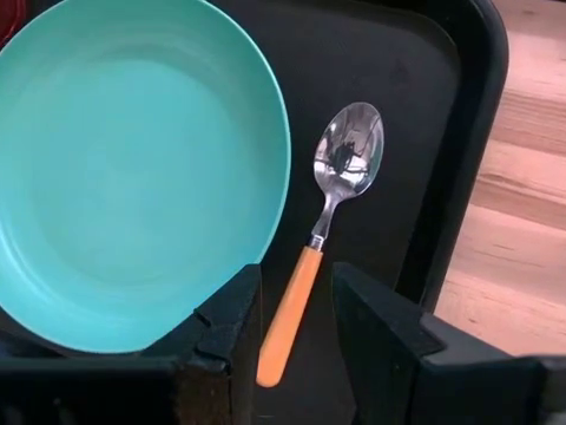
### How far is the spoon located at (x=334, y=177) from me, looking through this camera? No need to be exact. Answer in a sentence.
The spoon located at (x=334, y=177) lies at roughly 0.25 metres from the camera.

### How far is the point at (x=432, y=294) from me, looking through this camera? No need to be exact. Answer in a sentence.
The point at (x=432, y=294) lies at roughly 0.23 metres from the camera.

### How far is the point at (x=364, y=56) from me, looking through this camera? No need to be exact. Answer in a sentence.
The point at (x=364, y=56) lies at roughly 0.27 metres from the camera.

### How far is the point at (x=434, y=339) from me, looking through this camera? No need to be exact. Answer in a sentence.
The point at (x=434, y=339) lies at roughly 0.06 metres from the camera.

### How far is the point at (x=439, y=195) from me, looking through this camera? No need to be exact. Answer in a sentence.
The point at (x=439, y=195) lies at roughly 0.25 metres from the camera.

### How far is the point at (x=14, y=150) from me, looking through this camera? No need to be exact. Answer in a sentence.
The point at (x=14, y=150) lies at roughly 0.29 metres from the camera.

### Is it the point at (x=11, y=31) or the point at (x=373, y=360) that's farther from the camera? Answer in a sentence.
Of the point at (x=11, y=31) and the point at (x=373, y=360), the one farther from the camera is the point at (x=11, y=31).

